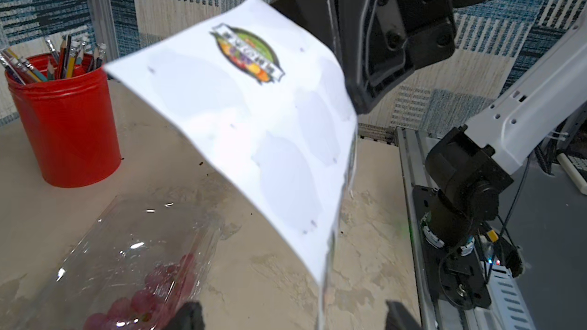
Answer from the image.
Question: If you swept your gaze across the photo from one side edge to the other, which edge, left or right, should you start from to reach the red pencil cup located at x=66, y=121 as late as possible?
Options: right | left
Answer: right

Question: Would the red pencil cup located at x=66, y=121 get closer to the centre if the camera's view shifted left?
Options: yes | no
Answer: yes

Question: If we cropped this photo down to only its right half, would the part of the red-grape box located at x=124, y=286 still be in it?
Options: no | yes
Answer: no

